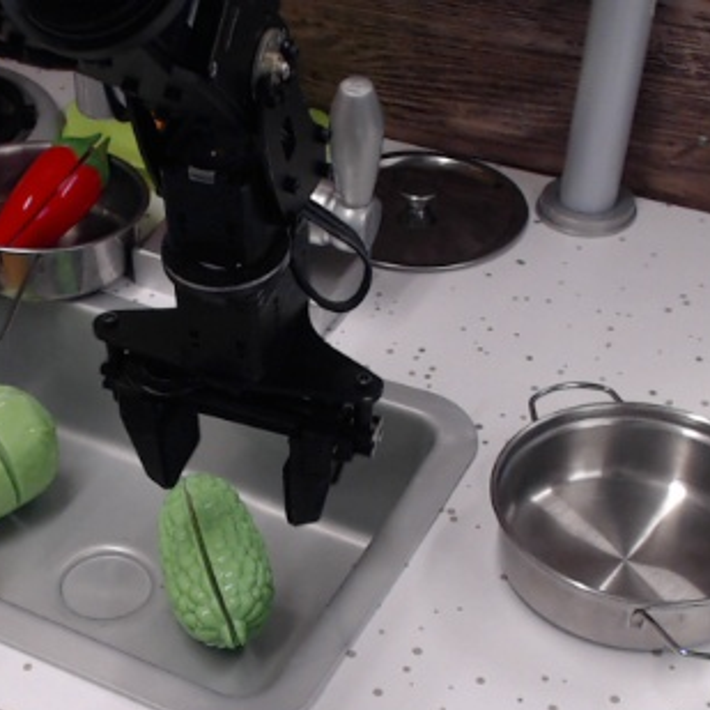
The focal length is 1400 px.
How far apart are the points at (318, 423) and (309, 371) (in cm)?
1.8
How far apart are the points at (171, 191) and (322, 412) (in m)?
0.093
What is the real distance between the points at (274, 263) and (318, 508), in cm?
10.0
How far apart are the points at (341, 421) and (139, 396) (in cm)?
7.0
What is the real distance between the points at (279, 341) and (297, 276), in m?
0.022
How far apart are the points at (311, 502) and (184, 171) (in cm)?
13.3
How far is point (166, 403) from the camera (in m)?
0.490
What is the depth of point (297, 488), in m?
0.482
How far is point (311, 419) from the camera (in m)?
0.462
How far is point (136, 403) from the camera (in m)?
0.481
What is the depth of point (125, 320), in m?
0.476
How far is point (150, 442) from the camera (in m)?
0.495
